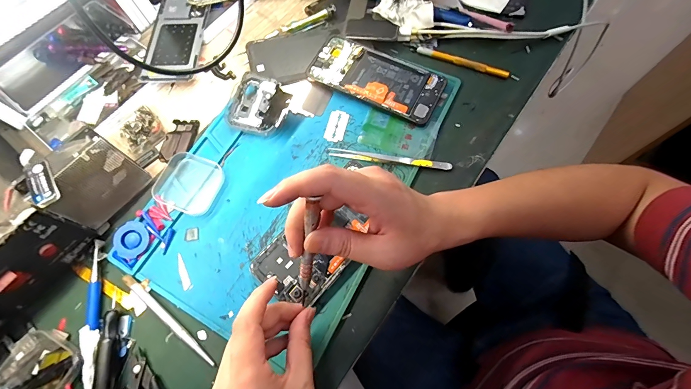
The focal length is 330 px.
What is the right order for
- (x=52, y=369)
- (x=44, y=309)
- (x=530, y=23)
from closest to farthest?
(x=52, y=369), (x=44, y=309), (x=530, y=23)

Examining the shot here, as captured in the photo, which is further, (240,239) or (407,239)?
(240,239)

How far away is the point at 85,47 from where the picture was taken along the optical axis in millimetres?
442

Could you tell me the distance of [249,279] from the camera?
33.2 centimetres

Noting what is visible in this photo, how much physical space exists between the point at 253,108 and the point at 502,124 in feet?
0.962

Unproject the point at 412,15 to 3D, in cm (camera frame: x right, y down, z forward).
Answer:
(8.8, -23.5, 42.6)

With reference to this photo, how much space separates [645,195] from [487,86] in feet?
0.643

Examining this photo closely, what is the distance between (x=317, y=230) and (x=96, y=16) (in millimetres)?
520

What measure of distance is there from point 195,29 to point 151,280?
34.0cm

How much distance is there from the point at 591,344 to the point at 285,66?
1.705 ft

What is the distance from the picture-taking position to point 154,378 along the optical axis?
0.995ft

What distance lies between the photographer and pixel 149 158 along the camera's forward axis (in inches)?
15.56

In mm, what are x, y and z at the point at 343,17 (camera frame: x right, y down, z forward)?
(-3, -244, 448)

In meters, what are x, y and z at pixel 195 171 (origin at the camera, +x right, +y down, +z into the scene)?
(-0.175, -0.027, 0.380)

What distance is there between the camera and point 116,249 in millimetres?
339

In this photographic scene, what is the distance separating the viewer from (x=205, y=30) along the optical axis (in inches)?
18.08

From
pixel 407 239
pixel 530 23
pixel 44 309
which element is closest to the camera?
pixel 407 239

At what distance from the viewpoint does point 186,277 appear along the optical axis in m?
0.337

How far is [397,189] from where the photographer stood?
0.228m

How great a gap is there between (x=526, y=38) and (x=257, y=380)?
467 millimetres

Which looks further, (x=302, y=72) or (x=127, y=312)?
(x=302, y=72)

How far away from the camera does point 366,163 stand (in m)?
0.368
